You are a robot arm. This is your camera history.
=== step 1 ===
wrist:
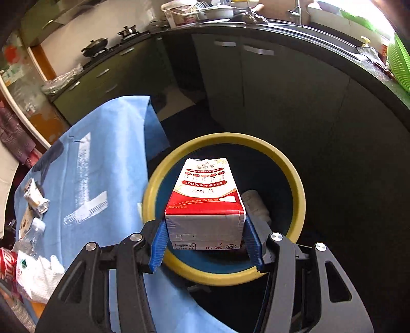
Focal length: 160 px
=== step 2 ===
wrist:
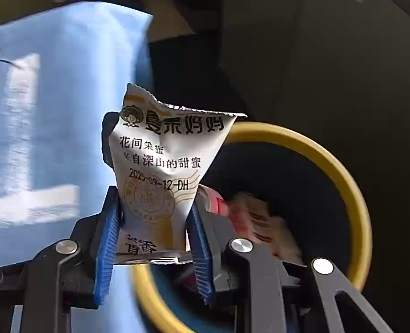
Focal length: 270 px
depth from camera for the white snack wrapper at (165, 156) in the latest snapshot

9.9 cm

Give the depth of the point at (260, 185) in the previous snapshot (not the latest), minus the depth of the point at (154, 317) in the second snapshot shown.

9.3 cm

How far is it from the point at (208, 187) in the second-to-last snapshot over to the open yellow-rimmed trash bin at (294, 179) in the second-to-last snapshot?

14.3 cm

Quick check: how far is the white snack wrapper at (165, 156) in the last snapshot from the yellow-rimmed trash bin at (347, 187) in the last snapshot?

23.1 cm

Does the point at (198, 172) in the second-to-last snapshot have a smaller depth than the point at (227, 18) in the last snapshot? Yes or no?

Yes

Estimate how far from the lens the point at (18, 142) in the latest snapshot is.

20.7 cm

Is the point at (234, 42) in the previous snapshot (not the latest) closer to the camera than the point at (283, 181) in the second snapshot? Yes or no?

No

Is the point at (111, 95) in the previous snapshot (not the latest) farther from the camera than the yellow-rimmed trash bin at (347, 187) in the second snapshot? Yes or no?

Yes

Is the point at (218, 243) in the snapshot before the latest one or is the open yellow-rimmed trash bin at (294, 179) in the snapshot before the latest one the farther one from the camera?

The open yellow-rimmed trash bin at (294, 179) in the snapshot before the latest one

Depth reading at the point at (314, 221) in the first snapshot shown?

60.5 cm

